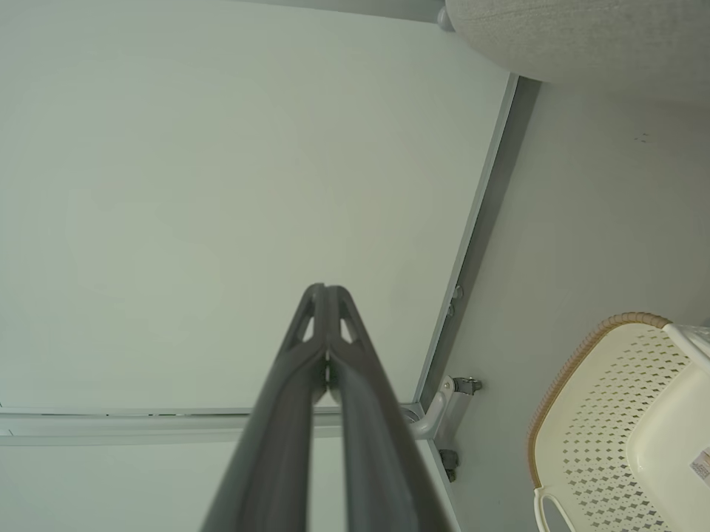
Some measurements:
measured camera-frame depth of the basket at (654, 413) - 49 cm.
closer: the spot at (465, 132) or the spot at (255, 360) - The spot at (465, 132).
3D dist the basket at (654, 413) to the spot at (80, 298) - 104 cm.
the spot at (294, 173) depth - 71 cm.
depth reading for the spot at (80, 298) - 75 cm.
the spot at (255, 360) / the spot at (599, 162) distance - 82 cm.
